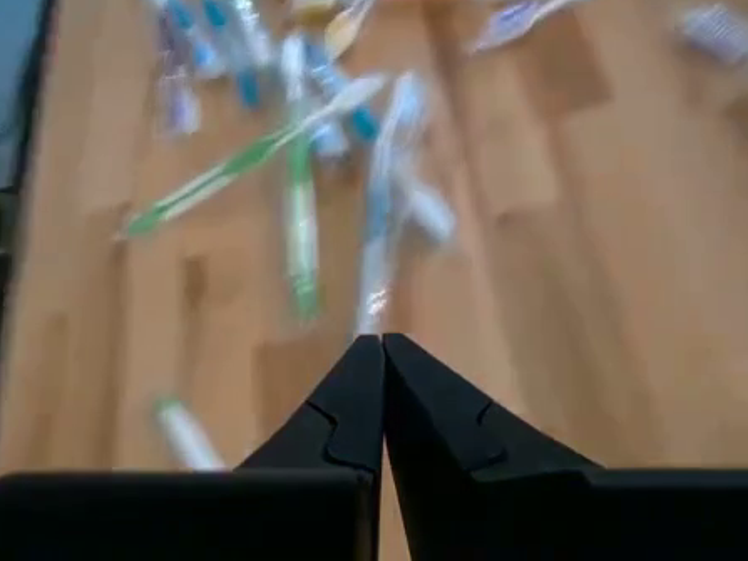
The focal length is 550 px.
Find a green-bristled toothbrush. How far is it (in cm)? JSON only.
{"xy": [357, 92], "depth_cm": 30.8}
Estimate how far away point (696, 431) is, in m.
0.219
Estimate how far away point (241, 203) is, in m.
0.337
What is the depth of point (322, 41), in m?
0.359
